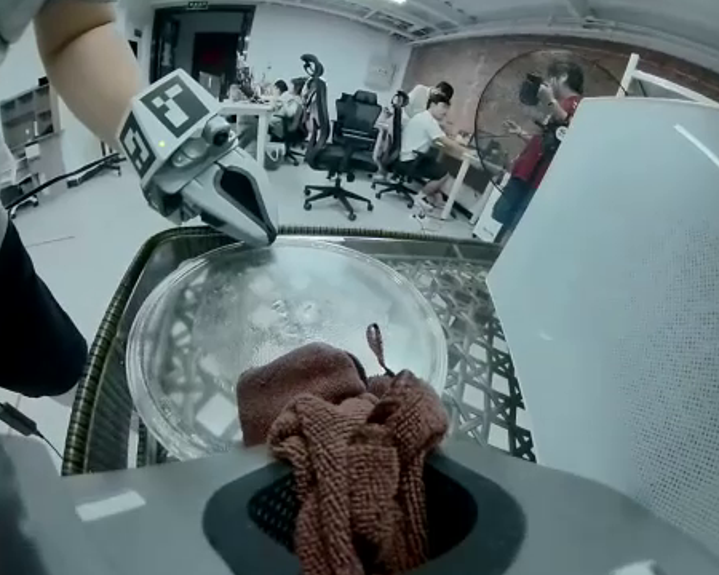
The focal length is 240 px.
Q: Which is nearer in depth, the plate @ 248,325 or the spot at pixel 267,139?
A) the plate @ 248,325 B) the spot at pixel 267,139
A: A
